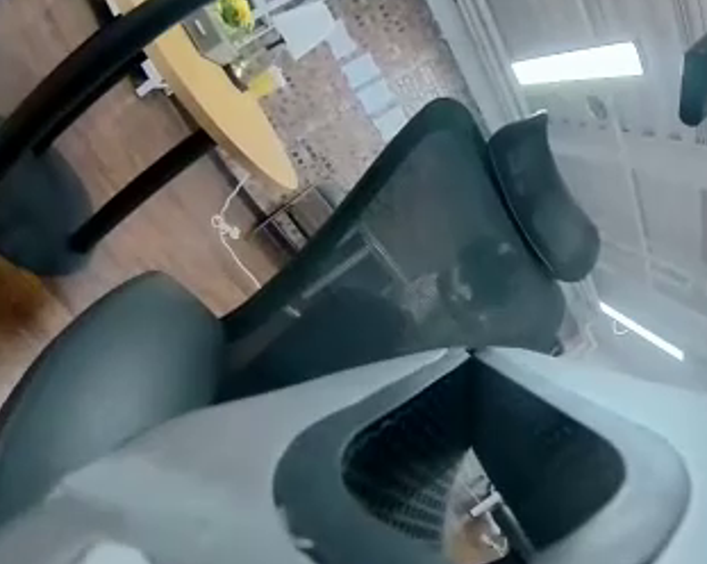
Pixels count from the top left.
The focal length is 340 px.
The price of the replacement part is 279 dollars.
Query: distance from camera to pixel (326, 23)? No need to be exact.
Result: 0.8 meters
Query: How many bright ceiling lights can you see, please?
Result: Two
Query: What depth would a depth sensor at the camera report for the backrest seen at (405, 242)? No need to be exact.
Result: 0.4 meters
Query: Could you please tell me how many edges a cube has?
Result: Twelve edges
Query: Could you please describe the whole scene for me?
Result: The photo shows a tilted view of an indoor room, with a dark mesh office chair in the middle and a light wooden table behind it. The floor looks like brown wood, the far wall has a patterned surface, and bright lights shine overhead. A grey, rounded piece with a dark opening fills the bottom of the view.
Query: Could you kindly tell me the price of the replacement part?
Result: 279 dollars
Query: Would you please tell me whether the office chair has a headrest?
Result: Yes, the chair has a headrest.
